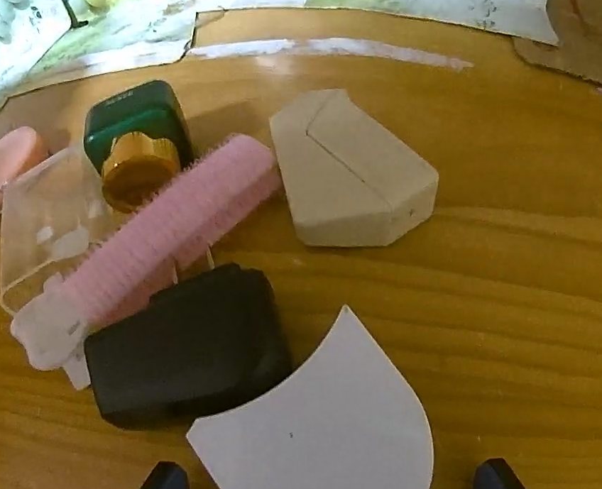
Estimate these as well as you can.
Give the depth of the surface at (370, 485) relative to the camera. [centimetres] 9.2 centimetres.
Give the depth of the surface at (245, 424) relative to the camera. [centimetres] 10.1 centimetres.
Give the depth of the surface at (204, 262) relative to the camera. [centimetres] 14.8 centimetres.
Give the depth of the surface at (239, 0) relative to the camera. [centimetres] 27.8 centimetres.
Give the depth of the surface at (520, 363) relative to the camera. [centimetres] 12.3 centimetres.
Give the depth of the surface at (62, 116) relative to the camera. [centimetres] 23.6 centimetres.
